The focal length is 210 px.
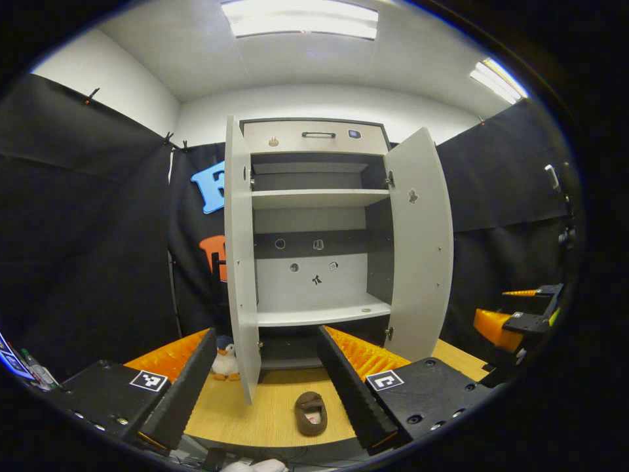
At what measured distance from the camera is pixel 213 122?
1681 mm

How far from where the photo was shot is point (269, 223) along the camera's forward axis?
87.7 centimetres

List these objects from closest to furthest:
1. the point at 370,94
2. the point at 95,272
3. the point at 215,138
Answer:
1. the point at 95,272
2. the point at 215,138
3. the point at 370,94

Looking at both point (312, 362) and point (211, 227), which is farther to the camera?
point (211, 227)

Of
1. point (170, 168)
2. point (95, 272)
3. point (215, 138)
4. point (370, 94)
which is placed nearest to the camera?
point (95, 272)

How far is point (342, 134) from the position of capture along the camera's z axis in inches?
26.59

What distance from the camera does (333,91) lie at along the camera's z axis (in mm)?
1936

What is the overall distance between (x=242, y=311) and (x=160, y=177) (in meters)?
1.09

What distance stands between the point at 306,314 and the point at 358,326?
0.35 m

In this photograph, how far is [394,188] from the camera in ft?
2.12

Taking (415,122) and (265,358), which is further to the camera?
(415,122)

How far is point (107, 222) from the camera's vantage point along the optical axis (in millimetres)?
561

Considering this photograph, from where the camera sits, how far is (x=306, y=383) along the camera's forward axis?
0.59 metres

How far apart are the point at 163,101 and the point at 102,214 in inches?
72.39

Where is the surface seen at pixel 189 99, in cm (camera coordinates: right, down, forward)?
(-141.5, -197.2, 170.9)

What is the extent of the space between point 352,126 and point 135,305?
1323 millimetres

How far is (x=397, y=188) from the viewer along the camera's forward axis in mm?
628

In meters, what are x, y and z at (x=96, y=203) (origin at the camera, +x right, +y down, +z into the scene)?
(-0.879, -0.165, 0.494)

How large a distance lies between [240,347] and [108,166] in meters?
1.00

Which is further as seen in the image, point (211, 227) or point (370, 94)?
point (370, 94)

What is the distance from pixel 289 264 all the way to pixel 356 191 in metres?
0.45

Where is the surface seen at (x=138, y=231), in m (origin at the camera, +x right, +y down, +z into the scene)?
(-0.861, -0.029, 0.766)

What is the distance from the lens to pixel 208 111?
168.2 cm
